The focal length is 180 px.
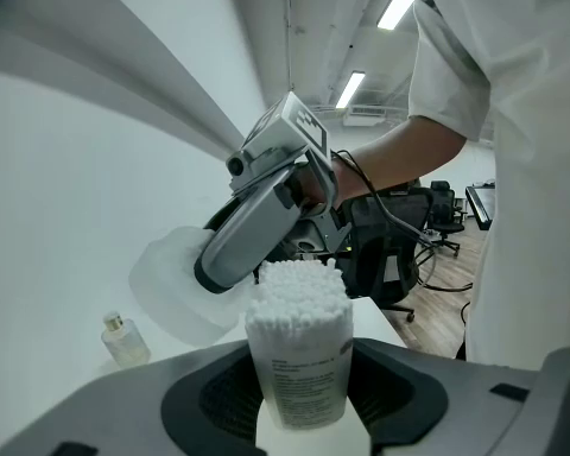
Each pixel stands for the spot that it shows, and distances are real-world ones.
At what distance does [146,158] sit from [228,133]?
73.0 cm

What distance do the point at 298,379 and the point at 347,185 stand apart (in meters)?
0.213

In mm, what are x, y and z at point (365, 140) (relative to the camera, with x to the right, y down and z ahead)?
(2004, -2301, 4185)

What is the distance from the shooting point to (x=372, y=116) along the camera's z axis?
3595 mm

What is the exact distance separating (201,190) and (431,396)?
1019 mm

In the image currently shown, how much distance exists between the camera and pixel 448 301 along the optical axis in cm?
116.2

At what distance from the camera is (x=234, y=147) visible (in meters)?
1.437

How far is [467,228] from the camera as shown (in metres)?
2.914

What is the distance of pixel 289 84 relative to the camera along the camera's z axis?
9.363 ft

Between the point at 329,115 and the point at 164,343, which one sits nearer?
the point at 164,343

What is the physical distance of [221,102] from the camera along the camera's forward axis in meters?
0.816

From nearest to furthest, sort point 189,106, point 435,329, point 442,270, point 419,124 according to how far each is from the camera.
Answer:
1. point 419,124
2. point 189,106
3. point 435,329
4. point 442,270

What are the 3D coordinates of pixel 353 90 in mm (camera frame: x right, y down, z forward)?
(1083, -2357, 2564)

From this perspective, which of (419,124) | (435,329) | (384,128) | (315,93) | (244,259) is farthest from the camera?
(384,128)

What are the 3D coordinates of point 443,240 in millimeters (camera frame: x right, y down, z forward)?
(2489, 134, 2218)

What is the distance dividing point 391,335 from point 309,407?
26.2 centimetres

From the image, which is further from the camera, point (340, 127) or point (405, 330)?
point (340, 127)

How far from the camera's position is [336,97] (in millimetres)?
3390

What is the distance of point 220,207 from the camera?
1108mm

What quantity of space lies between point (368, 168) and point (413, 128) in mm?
89

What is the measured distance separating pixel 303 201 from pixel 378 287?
99.5 centimetres

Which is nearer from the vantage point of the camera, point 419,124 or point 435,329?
point 419,124

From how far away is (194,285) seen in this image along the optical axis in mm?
85
